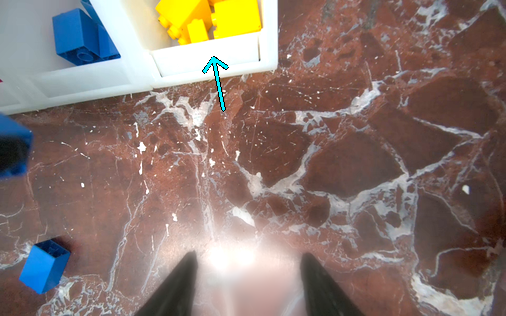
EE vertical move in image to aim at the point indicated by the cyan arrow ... Up
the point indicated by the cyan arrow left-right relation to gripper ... Left
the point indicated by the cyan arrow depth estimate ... 15 cm
